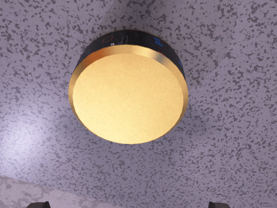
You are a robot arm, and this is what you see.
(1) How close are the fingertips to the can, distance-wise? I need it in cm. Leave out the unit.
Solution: 8.6
